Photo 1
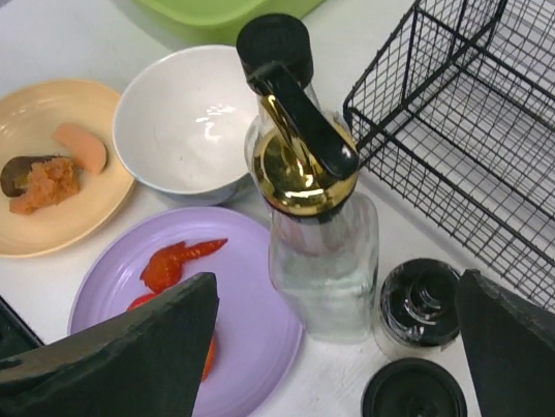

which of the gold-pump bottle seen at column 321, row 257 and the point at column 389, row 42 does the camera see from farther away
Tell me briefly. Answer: The point at column 389, row 42 is further away.
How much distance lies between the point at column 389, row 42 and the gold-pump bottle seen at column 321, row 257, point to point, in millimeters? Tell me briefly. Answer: Just about 222 millimetres.
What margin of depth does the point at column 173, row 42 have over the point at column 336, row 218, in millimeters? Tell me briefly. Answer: The point at column 173, row 42 is farther by 386 millimetres.
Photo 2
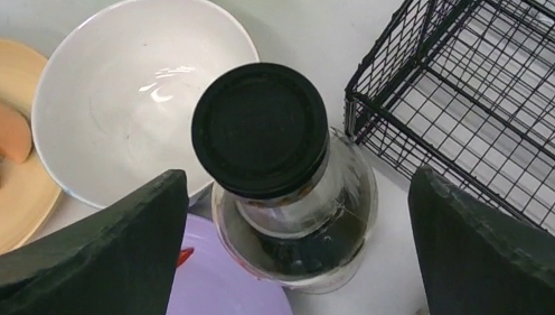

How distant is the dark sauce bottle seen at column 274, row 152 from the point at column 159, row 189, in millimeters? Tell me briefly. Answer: Just about 36 millimetres.
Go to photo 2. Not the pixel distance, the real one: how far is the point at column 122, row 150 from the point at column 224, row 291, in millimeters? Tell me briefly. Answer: Roughly 131 millimetres.
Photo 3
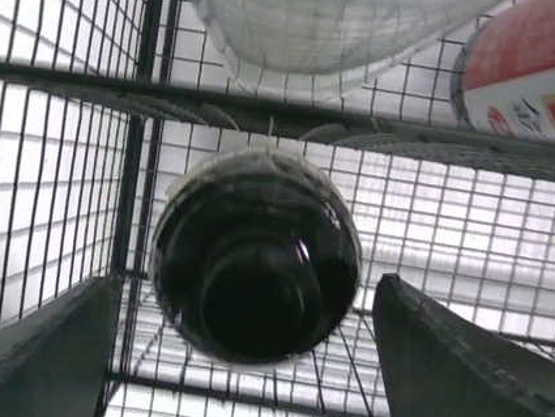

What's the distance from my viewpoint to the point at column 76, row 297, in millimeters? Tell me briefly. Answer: 119 millimetres.
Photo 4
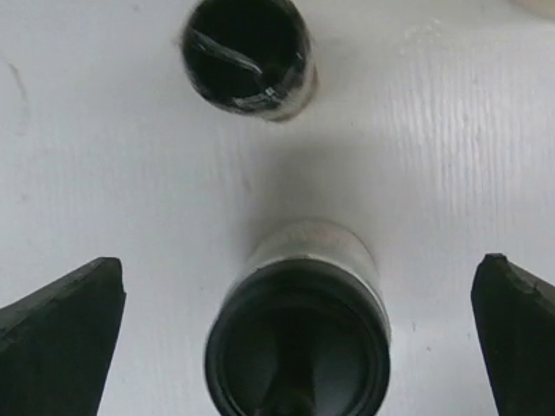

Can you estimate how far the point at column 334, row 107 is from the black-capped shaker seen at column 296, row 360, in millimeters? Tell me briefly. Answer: They're about 146 millimetres apart.
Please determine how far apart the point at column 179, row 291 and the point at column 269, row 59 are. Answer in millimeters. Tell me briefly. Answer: That's roughly 162 millimetres.
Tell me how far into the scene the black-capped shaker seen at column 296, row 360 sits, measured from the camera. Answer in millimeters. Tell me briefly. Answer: 186 millimetres from the camera.
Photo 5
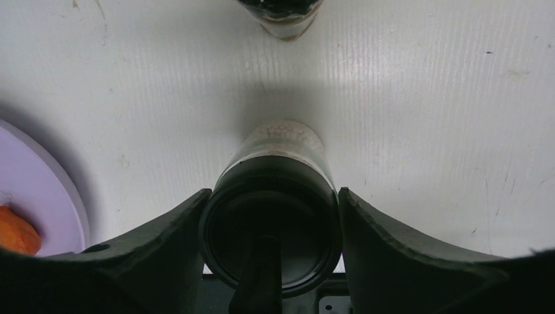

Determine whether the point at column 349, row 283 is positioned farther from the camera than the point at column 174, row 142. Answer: No
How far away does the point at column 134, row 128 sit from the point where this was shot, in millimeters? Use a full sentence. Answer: The camera is 222 millimetres from the point at column 134, row 128.
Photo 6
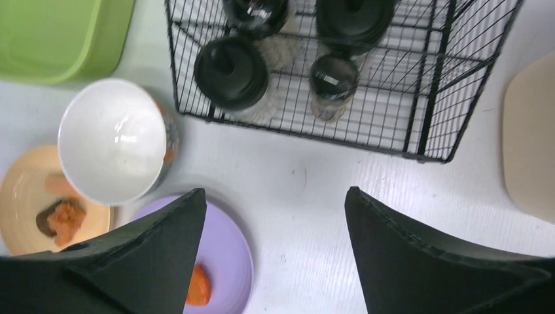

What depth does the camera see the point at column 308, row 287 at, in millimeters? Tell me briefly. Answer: Maybe 373 millimetres.
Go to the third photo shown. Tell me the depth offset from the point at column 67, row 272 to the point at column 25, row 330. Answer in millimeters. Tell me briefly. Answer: I'd say -192 millimetres.
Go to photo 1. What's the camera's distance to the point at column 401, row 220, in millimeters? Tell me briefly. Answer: Roughly 409 millimetres.
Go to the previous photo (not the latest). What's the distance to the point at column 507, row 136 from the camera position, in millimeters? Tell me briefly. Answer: Depth: 206 millimetres.
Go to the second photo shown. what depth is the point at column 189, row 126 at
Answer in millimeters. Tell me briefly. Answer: 374 millimetres.
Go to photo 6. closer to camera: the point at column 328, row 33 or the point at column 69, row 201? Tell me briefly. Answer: The point at column 328, row 33 is closer.
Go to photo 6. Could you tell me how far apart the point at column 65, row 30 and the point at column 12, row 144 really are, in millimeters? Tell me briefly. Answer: About 204 millimetres.
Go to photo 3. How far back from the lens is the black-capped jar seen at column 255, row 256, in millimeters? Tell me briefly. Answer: 119 millimetres from the camera.
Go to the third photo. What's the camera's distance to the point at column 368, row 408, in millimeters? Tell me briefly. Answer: It's roughly 305 millimetres from the lens.
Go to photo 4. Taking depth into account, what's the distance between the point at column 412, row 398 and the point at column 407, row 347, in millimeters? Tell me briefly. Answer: They're about 27 millimetres apart.
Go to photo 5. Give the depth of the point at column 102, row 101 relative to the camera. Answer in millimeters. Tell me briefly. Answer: Depth: 217 millimetres.
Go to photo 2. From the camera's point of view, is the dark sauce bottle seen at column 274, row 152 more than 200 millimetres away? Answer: No
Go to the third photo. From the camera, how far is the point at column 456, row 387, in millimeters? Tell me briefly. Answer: 93 millimetres or so.
